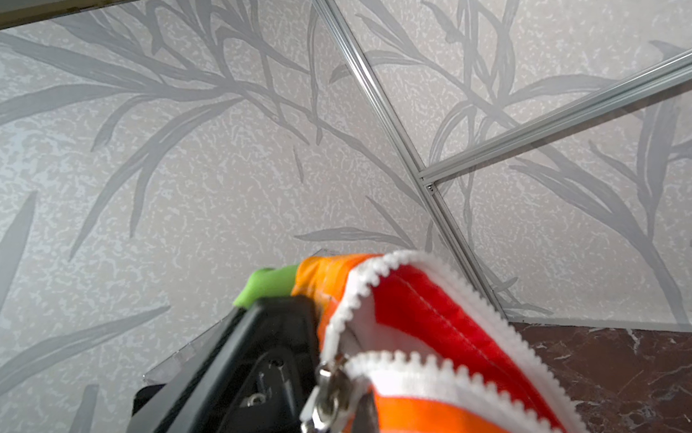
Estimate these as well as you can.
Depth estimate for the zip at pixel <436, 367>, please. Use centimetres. approximately 7.9 centimetres
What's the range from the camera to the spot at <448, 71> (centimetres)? approximately 71.6 centimetres
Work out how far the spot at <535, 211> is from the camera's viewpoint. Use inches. approximately 28.4 inches
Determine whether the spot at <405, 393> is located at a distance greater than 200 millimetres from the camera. no
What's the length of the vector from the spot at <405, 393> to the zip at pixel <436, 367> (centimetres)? approximately 0.8 centimetres
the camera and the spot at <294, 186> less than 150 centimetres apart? yes
